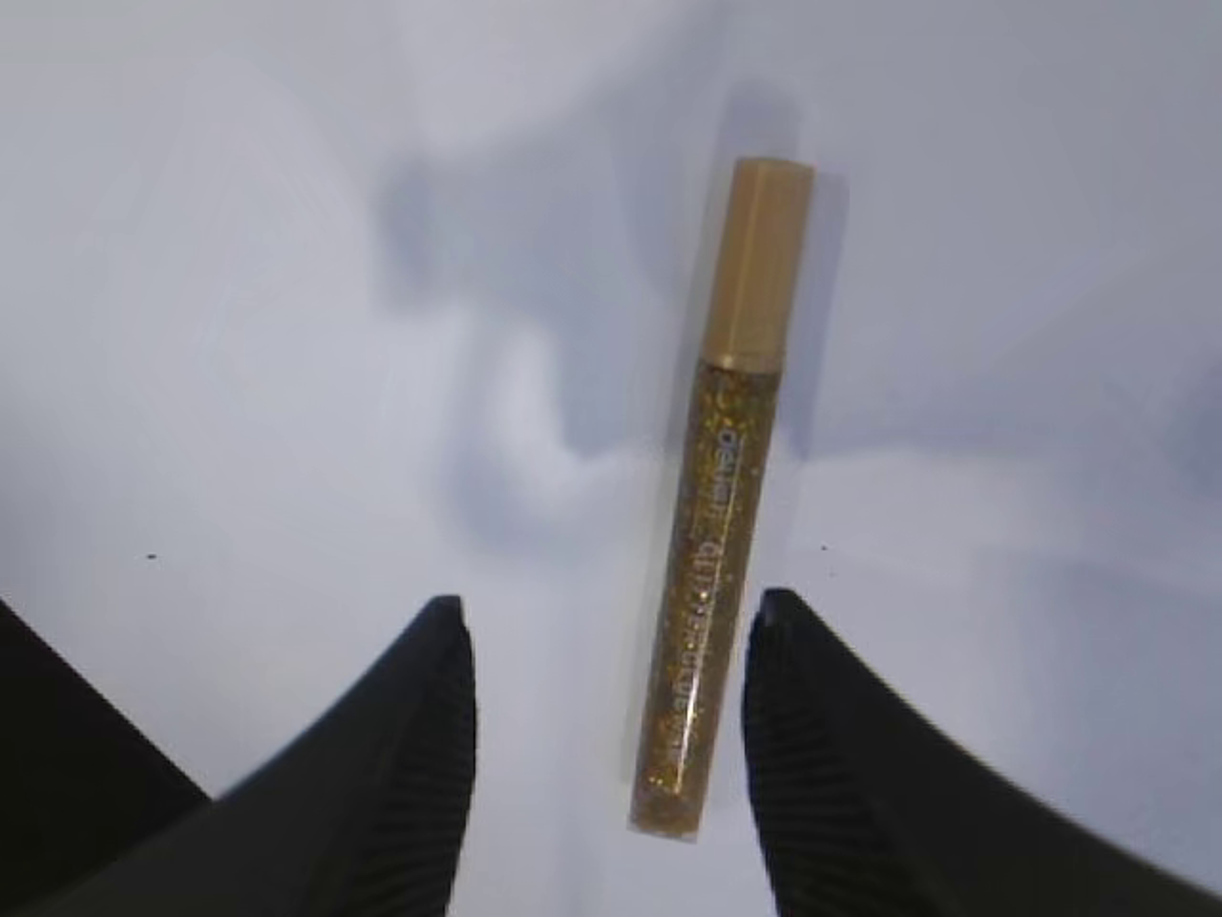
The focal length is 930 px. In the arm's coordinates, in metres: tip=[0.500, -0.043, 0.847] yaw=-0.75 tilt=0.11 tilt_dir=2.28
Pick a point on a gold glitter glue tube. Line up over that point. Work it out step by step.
Gold glitter glue tube: at (739, 363)
Spot straight below the gripper: (631, 442)
Error right in the picture ≈ 0.018 m
Error up in the picture ≈ 0.019 m
Picture right, in the arm's axes = (cos(yaw), sin(yaw)) = (cos(-0.75), sin(-0.75)) = (0.732, -0.682)
Picture up, in the arm's axes = (-sin(yaw), cos(yaw)) = (0.682, 0.732)
Move = error right × picture right + error up × picture up = 0.018 × (0.732, -0.682) + 0.019 × (0.682, 0.732) = (0.026, 0.002) m
Target = tip + move = (0.500, -0.043) + (0.026, 0.002) = (0.526, -0.041) m
Distance to move = √(0.026² + 0.002²) = 0.026 m
Lined up already (within 0.02 m)? 0.026 ≥ 0.02, so no
